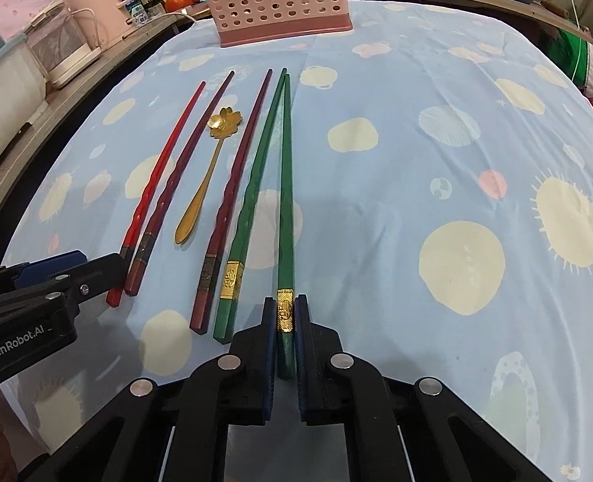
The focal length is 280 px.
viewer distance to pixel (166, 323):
13.3 cm.
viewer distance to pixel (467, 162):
14.6 cm.
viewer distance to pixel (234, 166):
17.7 cm.
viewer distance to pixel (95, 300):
14.8 cm.
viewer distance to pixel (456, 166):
14.6 cm.
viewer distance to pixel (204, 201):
17.0 cm.
